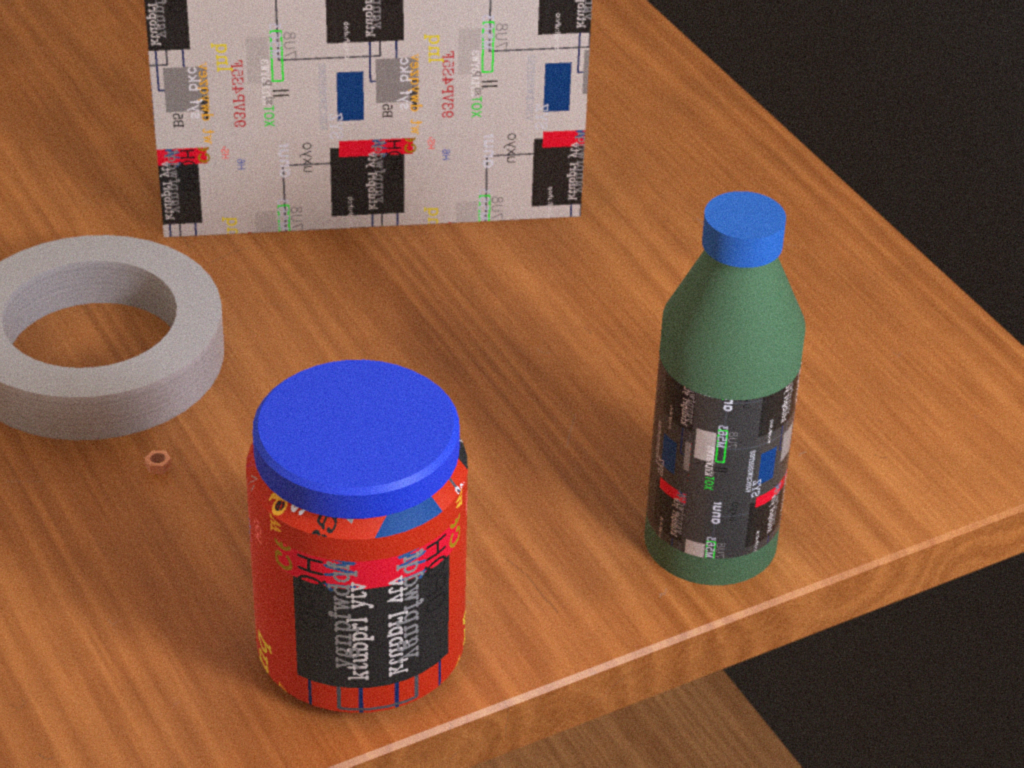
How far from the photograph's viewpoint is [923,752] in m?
1.659

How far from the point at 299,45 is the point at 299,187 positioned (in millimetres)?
78

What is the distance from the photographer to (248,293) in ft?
3.638

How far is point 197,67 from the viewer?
3.550 feet

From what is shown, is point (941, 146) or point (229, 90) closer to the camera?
point (229, 90)

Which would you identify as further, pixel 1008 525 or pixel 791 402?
pixel 1008 525

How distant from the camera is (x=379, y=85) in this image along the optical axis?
1099mm

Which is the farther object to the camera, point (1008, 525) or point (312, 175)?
point (312, 175)

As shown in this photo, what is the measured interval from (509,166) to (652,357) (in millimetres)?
125

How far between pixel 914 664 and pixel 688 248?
0.585 m

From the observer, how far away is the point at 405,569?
33.96 inches

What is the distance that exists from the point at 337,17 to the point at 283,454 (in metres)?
0.292

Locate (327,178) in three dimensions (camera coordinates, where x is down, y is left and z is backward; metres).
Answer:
(-0.096, 0.086, -1.129)

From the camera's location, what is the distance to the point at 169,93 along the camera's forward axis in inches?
42.87

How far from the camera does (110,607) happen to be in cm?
95.2

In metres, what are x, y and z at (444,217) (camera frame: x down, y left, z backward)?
(-0.080, 0.032, -1.151)

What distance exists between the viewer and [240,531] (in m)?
0.987
